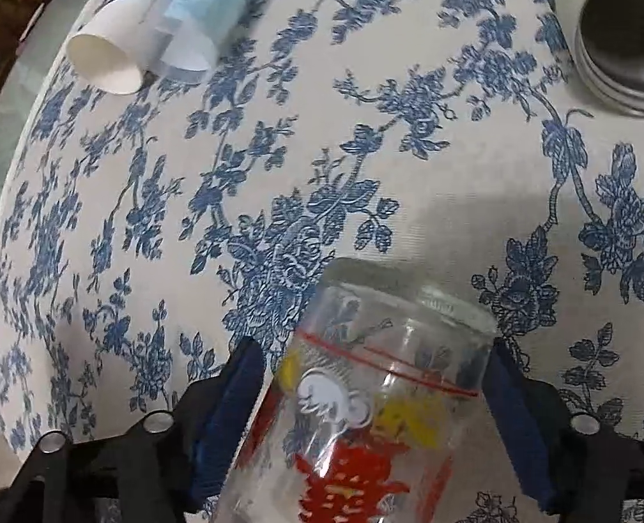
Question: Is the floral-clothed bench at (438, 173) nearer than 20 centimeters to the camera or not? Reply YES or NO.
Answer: YES

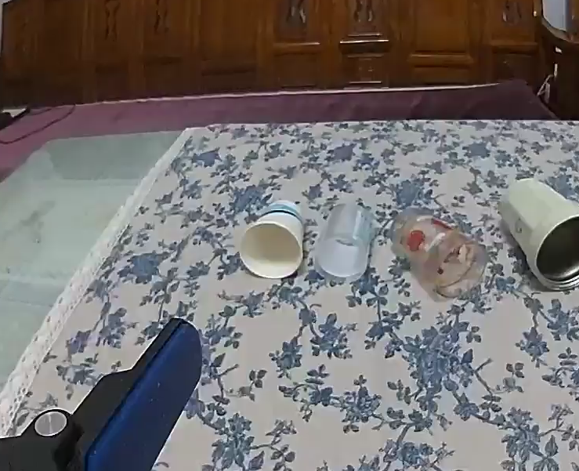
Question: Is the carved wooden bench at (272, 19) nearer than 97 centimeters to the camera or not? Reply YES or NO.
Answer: NO

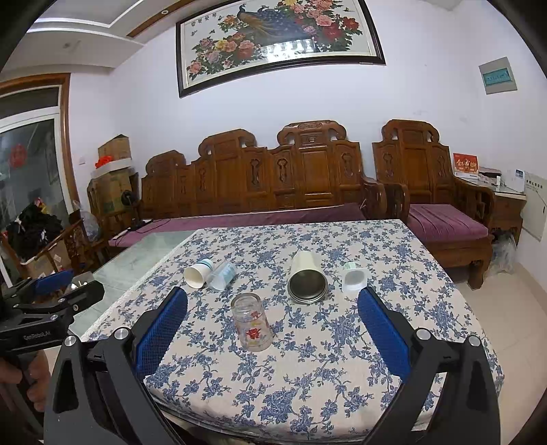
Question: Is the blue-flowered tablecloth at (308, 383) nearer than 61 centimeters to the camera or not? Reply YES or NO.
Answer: YES

